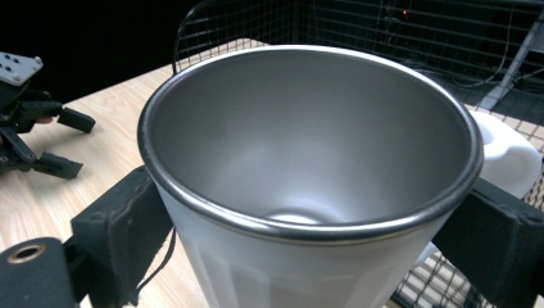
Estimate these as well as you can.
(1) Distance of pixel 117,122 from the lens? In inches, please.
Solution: Estimated at 16.3 in.
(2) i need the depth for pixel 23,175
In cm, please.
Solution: It's about 32.8 cm away.
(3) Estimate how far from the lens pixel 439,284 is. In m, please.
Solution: I'd estimate 0.213 m.
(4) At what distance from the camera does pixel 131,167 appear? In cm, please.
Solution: The camera is 33.5 cm from pixel 131,167.
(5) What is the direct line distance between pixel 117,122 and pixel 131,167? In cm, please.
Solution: Somewhere around 11.9 cm.
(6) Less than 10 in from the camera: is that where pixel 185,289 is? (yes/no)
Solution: Yes
